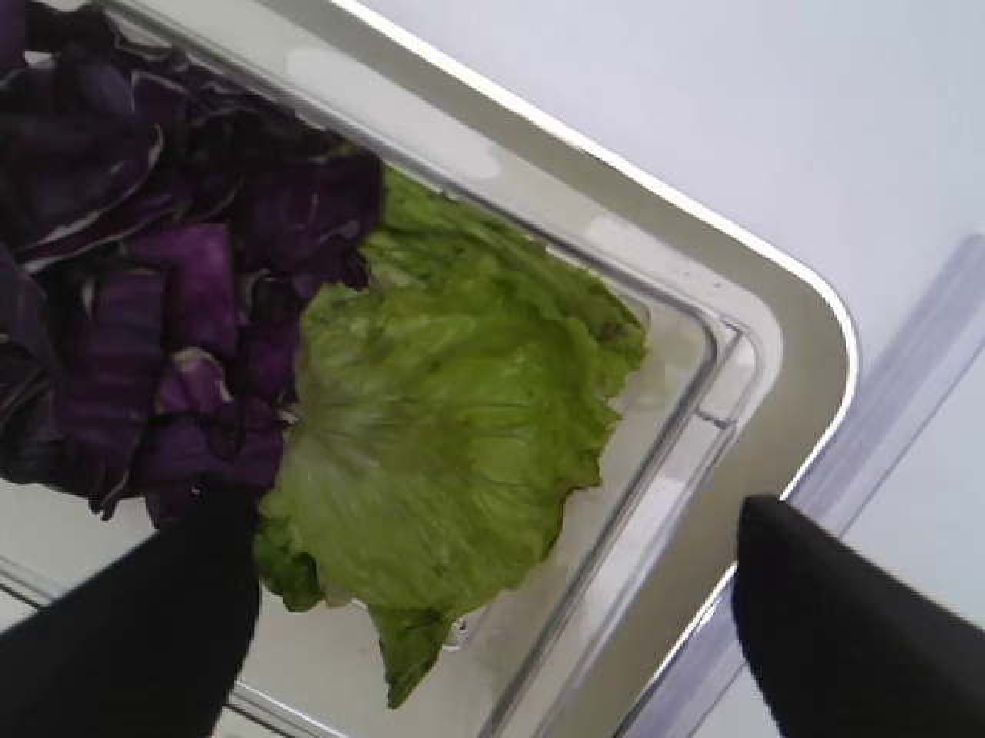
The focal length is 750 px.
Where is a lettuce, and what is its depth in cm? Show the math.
Pixel: (448, 446)
Edge pixels: (296, 379), (561, 528)
Size in pixels = sqrt((561 - 296)^2 + (528 - 379)^2) = 304 px
True size ≈ 7.6 cm
Distance from the camera = focal length * true size / size in pixels = 750 * 7.6 / 304 = 18.8 cm
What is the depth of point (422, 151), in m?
0.20
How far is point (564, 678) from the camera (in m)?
0.23
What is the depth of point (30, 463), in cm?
20.2
